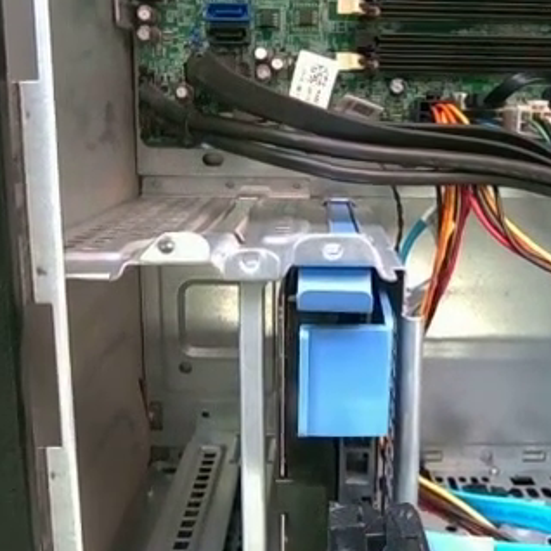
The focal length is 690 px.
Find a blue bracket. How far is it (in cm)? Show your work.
Location: (343, 368)
Endpoints: (345, 267), (345, 435)
Size in the image = 435 - 267 = 168 px
True size ~ 4.0 cm
Depth = focal length * true size / size in the image = 690 * 4.0 / 168 = 16.4 cm
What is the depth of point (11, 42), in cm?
13.0
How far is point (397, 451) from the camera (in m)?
0.171
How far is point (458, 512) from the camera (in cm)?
21.2
